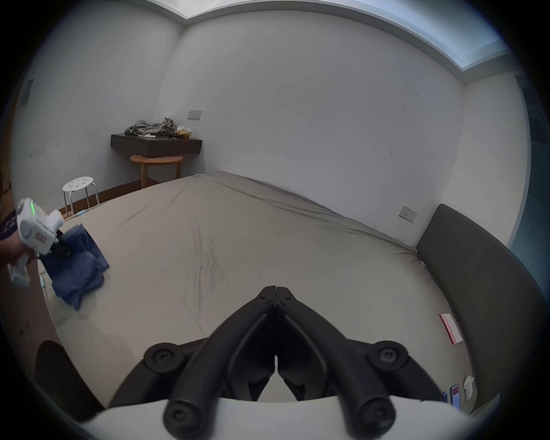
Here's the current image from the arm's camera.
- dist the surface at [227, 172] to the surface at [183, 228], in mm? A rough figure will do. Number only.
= 993
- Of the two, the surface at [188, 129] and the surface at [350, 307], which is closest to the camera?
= surface at [350, 307]
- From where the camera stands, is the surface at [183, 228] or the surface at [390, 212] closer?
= surface at [183, 228]
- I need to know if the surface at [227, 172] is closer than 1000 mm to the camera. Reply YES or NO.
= NO
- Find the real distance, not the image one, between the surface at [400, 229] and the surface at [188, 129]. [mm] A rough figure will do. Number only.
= 2158
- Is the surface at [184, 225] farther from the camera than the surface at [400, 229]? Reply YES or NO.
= NO
